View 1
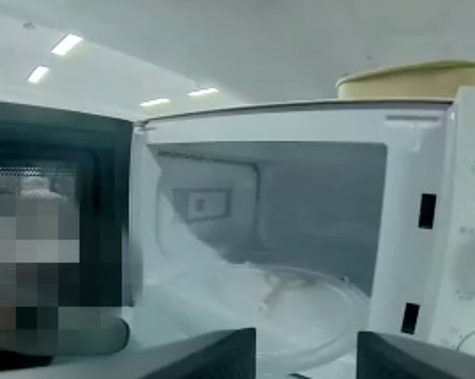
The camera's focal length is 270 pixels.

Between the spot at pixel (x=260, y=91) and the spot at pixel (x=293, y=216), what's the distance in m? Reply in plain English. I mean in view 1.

Best guess: 4.13 m.

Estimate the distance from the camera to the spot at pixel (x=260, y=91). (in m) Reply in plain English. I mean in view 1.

4.28 m.

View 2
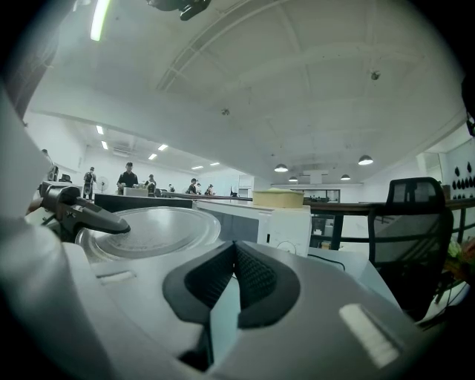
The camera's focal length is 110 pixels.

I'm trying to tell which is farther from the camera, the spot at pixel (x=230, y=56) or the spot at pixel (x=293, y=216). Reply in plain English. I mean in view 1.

The spot at pixel (x=230, y=56) is the more distant one.

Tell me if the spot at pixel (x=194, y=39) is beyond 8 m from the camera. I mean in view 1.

no

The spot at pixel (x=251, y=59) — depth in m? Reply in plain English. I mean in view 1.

Somewhere near 3.72 m.

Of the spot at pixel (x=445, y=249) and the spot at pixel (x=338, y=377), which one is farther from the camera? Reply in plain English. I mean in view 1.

That's the spot at pixel (x=338, y=377).

